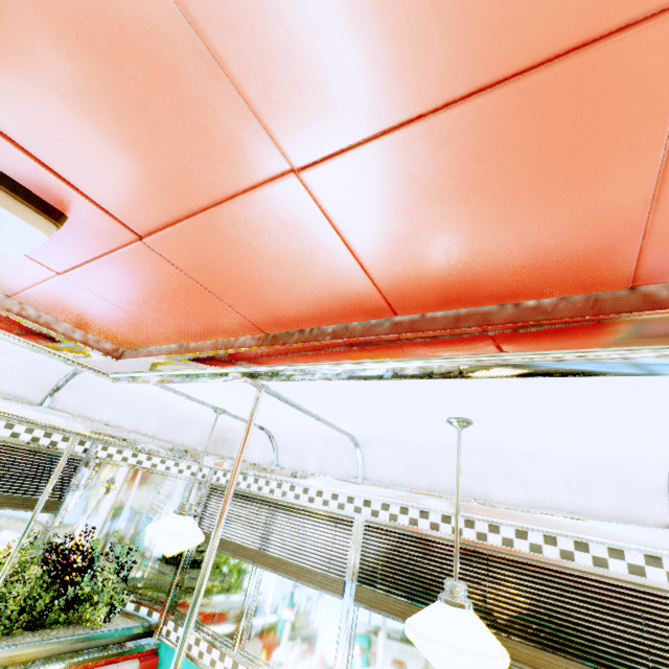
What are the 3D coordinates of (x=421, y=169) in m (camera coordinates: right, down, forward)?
(0.19, -0.35, 0.71)

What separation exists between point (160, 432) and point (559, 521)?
3369mm

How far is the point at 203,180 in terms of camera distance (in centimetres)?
87

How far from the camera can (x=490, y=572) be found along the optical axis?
2.24 m

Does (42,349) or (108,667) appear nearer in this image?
(42,349)

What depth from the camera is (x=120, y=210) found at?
3.39ft

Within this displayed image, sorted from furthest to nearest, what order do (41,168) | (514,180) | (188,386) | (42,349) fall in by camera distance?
(188,386) > (42,349) > (41,168) > (514,180)

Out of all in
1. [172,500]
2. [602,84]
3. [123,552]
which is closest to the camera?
[602,84]

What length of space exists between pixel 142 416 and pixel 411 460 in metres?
2.47

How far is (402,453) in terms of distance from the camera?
2715mm

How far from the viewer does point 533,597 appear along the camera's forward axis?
210cm

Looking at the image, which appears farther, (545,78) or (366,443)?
(366,443)

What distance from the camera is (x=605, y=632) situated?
1.87 m

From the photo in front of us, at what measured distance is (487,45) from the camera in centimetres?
51

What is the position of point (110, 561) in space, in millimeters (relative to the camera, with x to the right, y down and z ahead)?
(-2353, 2386, 3510)

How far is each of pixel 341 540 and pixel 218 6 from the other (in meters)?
3.23

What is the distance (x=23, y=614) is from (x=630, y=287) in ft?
15.2

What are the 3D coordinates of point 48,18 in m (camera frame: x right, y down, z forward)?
(-0.52, -0.57, 0.60)

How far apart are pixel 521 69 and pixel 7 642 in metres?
4.50

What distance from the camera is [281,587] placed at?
2.96 m

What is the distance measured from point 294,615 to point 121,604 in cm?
185

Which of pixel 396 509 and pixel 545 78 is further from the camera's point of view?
pixel 396 509

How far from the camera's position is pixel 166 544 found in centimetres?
235
